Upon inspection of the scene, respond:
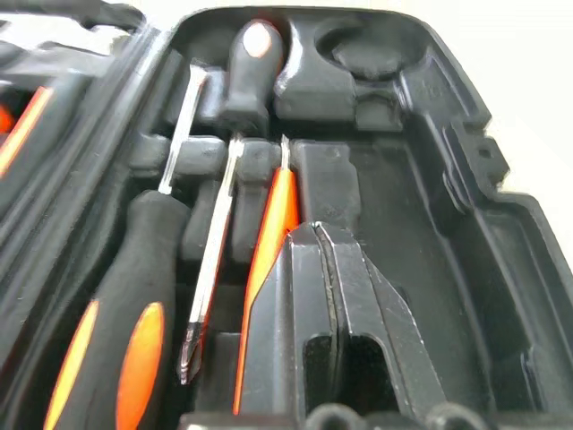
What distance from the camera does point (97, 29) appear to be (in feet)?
0.64

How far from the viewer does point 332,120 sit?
149 mm

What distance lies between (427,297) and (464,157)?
0.05 metres

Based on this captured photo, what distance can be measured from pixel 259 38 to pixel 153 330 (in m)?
0.15

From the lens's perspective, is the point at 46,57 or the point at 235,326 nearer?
the point at 235,326

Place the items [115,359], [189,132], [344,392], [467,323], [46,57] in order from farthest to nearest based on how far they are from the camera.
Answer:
[46,57] → [189,132] → [467,323] → [115,359] → [344,392]

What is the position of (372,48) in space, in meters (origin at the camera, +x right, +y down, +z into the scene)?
(0.046, -0.089, 0.187)

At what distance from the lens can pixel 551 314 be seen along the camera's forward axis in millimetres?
89

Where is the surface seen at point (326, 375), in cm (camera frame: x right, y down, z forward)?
(0.7, 2.7, 5.9)

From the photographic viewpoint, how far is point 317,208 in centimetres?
11.1

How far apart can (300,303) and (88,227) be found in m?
0.08

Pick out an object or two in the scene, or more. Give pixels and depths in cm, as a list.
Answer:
- slim orange tester pen [269, 233]: 10.7 cm

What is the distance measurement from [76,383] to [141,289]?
0.081 feet

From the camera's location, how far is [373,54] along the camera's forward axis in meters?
0.18

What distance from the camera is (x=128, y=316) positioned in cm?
8.7

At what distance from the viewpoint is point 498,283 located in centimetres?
9.8

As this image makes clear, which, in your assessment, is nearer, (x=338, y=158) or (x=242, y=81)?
(x=338, y=158)

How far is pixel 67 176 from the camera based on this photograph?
11.3 centimetres
